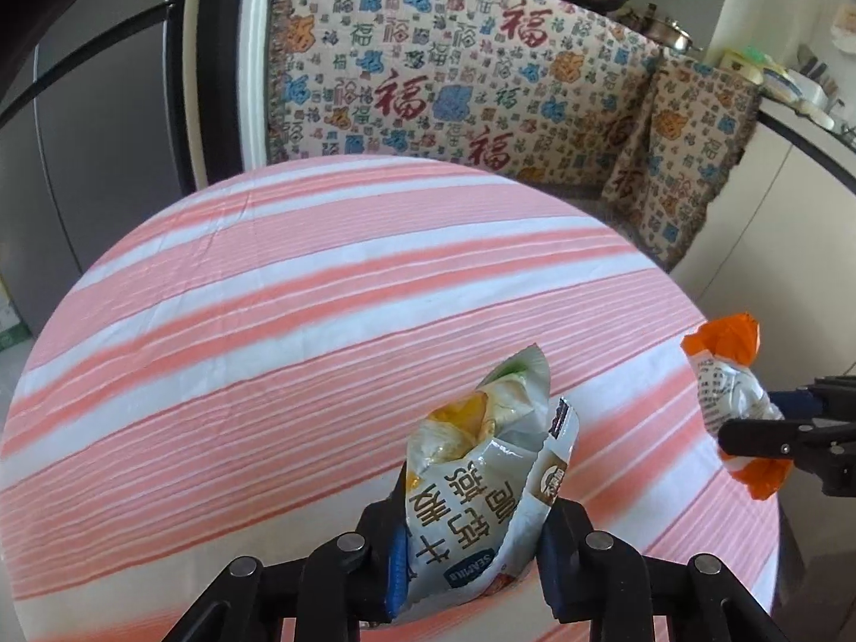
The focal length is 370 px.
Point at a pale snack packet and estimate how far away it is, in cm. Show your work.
Pixel: (486, 461)
Endpoints: (406, 480), (558, 488)
Apparent span = sqrt((558 - 406)^2 + (488 - 480)^2) = 152 px
Physical span ≈ 4.0 cm
Distance from the camera = focal length * physical span / apparent span = 370 * 4.0 / 152 = 9.7 cm
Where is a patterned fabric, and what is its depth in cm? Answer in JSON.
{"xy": [255, 356], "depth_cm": 18.7}
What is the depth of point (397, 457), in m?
0.172
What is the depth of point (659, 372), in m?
0.254
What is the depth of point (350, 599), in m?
0.061
